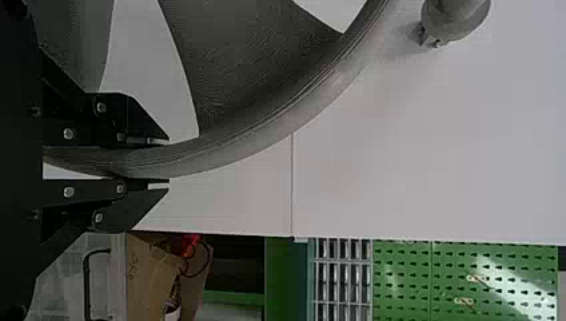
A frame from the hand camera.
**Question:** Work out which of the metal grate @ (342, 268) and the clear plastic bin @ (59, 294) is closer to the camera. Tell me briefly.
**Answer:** The clear plastic bin.

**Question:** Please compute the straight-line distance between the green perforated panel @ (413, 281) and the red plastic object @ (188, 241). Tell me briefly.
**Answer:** Roughly 94.6 centimeters.

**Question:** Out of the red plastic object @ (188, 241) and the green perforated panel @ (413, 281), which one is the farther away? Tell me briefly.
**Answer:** Probably the green perforated panel.

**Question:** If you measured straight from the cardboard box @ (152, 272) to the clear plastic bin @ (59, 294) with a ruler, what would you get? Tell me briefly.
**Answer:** roughly 29.2 centimeters

